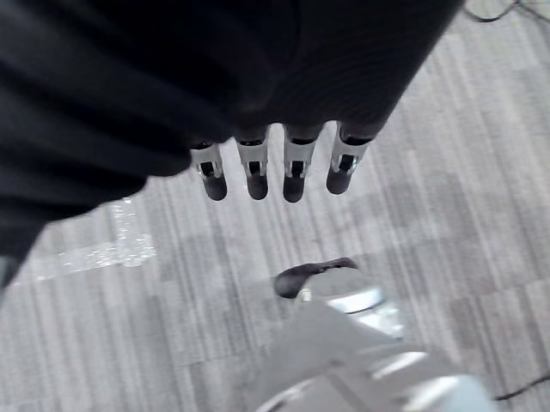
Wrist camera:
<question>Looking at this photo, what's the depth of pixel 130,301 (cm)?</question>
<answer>Approx. 64.2 centimeters</answer>
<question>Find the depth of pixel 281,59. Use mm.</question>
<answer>Approx. 68 millimeters</answer>
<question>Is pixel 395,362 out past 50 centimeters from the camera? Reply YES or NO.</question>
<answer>NO</answer>
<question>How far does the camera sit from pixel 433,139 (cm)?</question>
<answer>Approx. 57.5 centimeters</answer>
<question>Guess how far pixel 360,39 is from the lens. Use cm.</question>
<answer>Approx. 6.6 centimeters</answer>
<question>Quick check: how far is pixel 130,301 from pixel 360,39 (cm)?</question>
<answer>Approx. 70.6 centimeters</answer>
